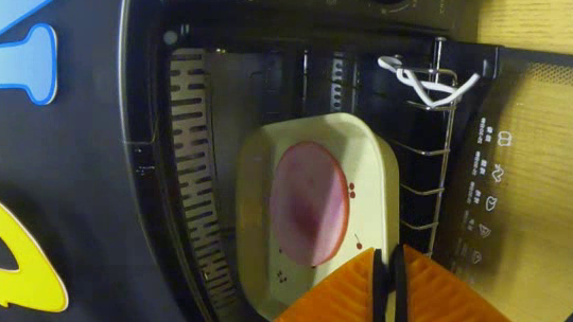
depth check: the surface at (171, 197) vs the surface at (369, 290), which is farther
surface at (171, 197)
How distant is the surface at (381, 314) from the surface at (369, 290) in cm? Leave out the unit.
1.5
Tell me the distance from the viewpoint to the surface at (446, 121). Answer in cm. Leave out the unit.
14.1
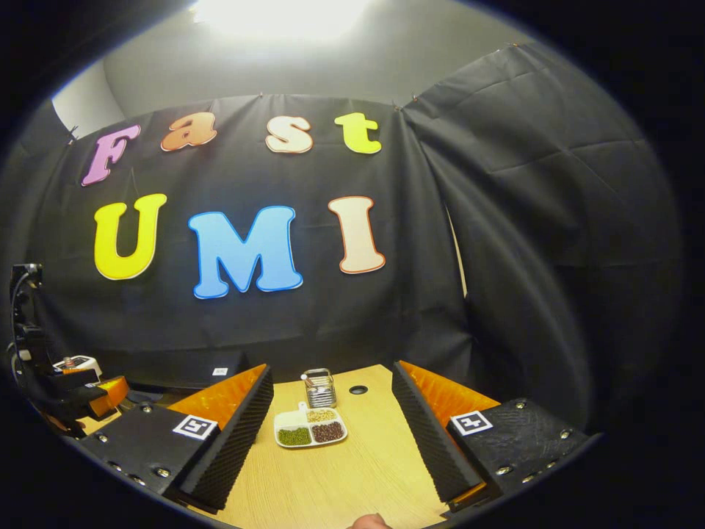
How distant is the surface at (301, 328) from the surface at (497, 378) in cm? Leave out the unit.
76.8
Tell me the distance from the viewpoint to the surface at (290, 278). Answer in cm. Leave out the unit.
63.7
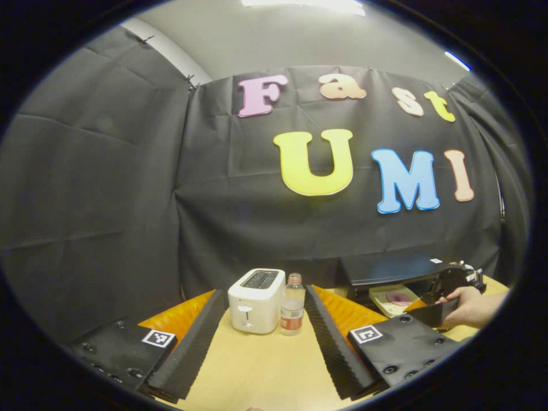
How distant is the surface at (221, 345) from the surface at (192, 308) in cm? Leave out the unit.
45.4
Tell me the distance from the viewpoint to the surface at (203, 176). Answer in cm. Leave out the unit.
82.6
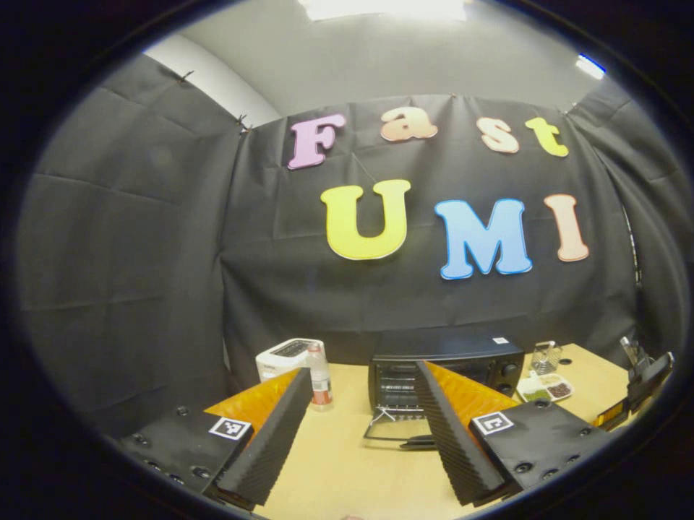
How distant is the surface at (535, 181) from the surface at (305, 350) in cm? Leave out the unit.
115.1
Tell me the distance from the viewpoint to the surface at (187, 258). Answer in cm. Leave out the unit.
77.8
